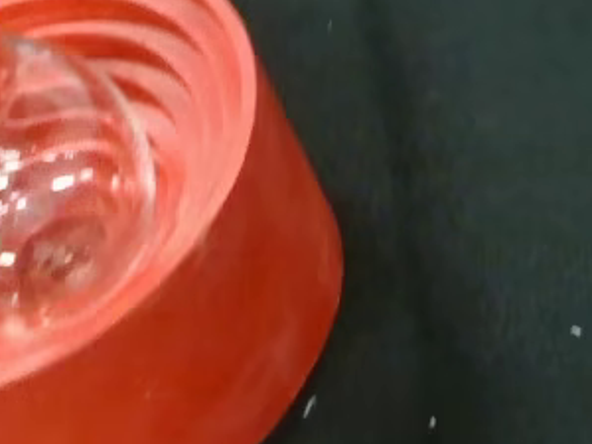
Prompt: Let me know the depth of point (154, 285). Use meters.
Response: 0.172 m

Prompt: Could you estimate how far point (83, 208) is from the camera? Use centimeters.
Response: 20.0 cm

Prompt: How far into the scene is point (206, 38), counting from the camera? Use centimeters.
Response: 20.3 cm

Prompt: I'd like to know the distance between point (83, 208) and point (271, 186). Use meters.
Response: 0.032 m

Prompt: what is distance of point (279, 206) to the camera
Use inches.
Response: 7.7 in

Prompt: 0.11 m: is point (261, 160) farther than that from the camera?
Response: Yes

